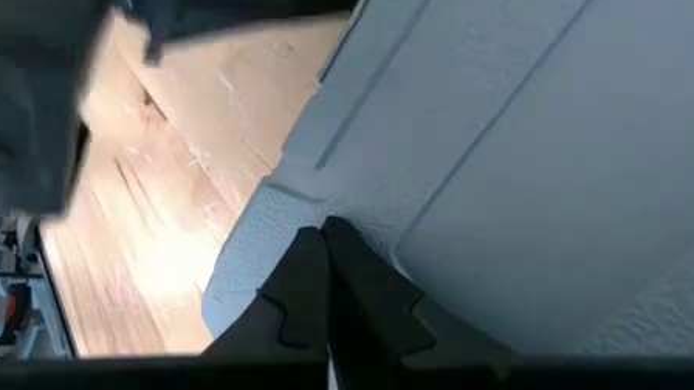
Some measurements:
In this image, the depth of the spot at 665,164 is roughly 0.074m.
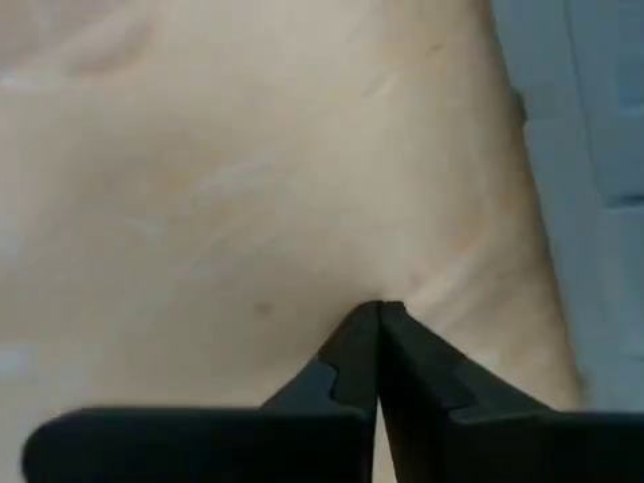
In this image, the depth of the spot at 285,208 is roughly 0.098m.
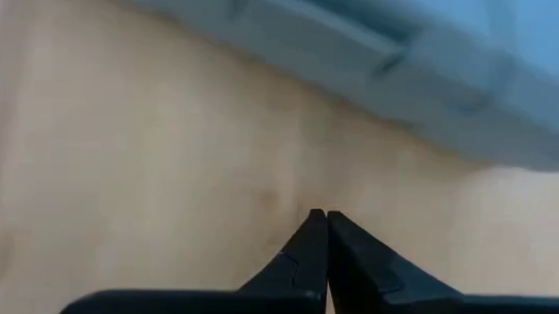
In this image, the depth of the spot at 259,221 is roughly 0.116m.
